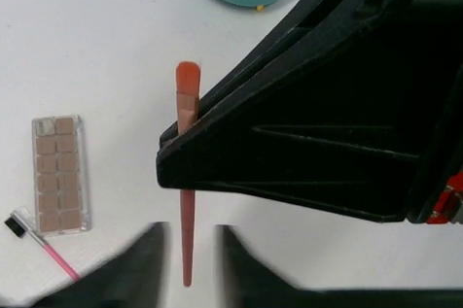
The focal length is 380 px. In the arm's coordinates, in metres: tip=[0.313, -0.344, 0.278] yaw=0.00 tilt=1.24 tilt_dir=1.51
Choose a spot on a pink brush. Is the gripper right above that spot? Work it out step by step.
Pink brush: at (45, 246)
Spot straight below the gripper: (158, 291)
Error right in the picture ≈ -0.115 m
Error up in the picture ≈ 0.041 m
Picture right, in the arm's axes = (cos(yaw), sin(yaw)) = (cos(0.00), sin(0.00)) = (1.000, 0.000)
Picture up, in the arm's axes = (-sin(yaw), cos(yaw)) = (0.000, 1.000)
Move = error right × picture right + error up × picture up = -0.115 × (1.000, 0.000) + 0.041 × (0.000, 1.000) = (-0.115, 0.041) m
Goal = tip + move = (0.313, -0.344) + (-0.115, 0.041) = (0.198, -0.303) m
Distance to move = √((-0.115)² + 0.041²) = 0.122 m
Lined up (within 0.02 m)? 0.122 ≥ 0.02, so no
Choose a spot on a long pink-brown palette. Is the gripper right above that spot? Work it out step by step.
Long pink-brown palette: at (58, 173)
Spot straight below the gripper: (158, 291)
Error right in the picture ≈ -0.110 m
Error up in the picture ≈ 0.116 m
Picture right, in the arm's axes = (cos(yaw), sin(yaw)) = (cos(0.00), sin(0.00)) = (1.000, 0.000)
Picture up, in the arm's axes = (-sin(yaw), cos(yaw)) = (0.000, 1.000)
Move = error right × picture right + error up × picture up = -0.110 × (1.000, 0.000) + 0.116 × (0.000, 1.000) = (-0.110, 0.116) m
Goal = tip + move = (0.313, -0.344) + (-0.110, 0.116) = (0.203, -0.228) m
Distance to move = √((-0.110)² + 0.116²) = 0.160 m
Lined up (within 0.02 m)? 0.160 ≥ 0.02, so no
